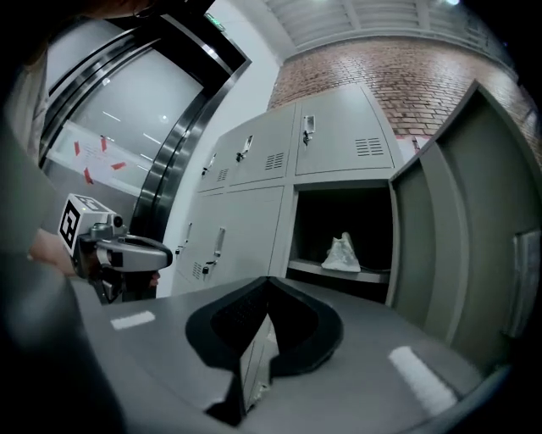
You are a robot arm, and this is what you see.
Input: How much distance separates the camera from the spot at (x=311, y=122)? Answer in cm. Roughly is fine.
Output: 39
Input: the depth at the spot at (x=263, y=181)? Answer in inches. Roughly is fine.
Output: 17
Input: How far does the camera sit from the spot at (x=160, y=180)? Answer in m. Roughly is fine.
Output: 0.68
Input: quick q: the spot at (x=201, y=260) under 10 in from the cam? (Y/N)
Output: N
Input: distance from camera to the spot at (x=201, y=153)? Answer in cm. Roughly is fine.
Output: 73
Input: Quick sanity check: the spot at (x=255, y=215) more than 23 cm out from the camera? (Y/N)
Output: Y
